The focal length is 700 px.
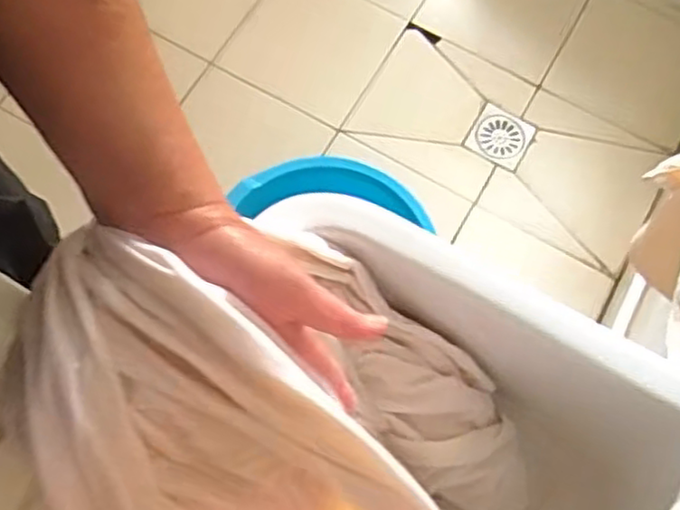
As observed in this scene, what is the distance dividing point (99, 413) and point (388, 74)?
120.8 cm

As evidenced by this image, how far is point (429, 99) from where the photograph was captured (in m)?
1.43

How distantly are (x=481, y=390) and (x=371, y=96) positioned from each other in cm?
100.6

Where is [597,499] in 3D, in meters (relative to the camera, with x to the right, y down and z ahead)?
(0.209, 0.199, 0.565)

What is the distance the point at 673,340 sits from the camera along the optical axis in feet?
1.80

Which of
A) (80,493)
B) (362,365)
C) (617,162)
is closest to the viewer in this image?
(80,493)

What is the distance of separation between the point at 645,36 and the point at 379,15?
0.56 meters

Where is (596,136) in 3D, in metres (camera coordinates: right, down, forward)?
(0.505, -0.233, 1.372)

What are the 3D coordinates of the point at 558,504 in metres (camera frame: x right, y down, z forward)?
(0.182, 0.207, 0.579)

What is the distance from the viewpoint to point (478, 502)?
0.54 metres

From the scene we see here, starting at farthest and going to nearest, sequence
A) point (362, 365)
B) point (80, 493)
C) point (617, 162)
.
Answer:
1. point (617, 162)
2. point (362, 365)
3. point (80, 493)

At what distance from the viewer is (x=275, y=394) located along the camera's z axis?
14.09 inches

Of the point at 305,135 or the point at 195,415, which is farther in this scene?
the point at 305,135

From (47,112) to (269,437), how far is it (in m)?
0.20

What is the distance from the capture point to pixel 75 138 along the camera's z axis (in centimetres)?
33.7

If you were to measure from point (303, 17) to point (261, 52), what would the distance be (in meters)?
0.12

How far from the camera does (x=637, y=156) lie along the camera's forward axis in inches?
52.91

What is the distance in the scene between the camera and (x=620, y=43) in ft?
4.73

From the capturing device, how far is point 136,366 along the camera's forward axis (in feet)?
1.15

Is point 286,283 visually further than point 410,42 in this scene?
No

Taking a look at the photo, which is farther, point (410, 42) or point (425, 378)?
point (410, 42)

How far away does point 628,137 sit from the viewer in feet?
4.45

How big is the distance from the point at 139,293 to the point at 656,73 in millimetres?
1353
